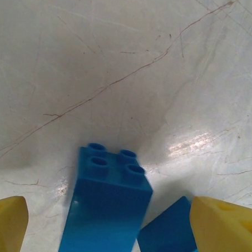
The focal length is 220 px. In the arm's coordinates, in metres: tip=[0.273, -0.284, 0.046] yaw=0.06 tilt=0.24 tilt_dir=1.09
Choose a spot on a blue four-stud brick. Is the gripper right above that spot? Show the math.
Blue four-stud brick: at (110, 198)
Going straight down, the gripper lands at: (109, 208)
Error right in the image ≈ 0.000 m
Error up in the image ≈ 0.006 m
Image right, in the arm's axes = (cos(yaw), sin(yaw)) = (cos(0.06), sin(0.06)) = (0.998, 0.060)
Image up, in the arm's axes = (-sin(yaw), cos(yaw)) = (-0.060, 0.998)
Move = error right × image right + error up × image up = 0.000 × (0.998, 0.060) + 0.006 × (-0.060, 0.998) = (0.000, 0.006) m
New position = tip + move = (0.273, -0.284) + (0.000, 0.006) = (0.273, -0.278) m
Length of the move = √(0.000² + 0.006²) = 0.006 m
Lined up (within 0.02 m)? 0.006 < 0.02, so yes
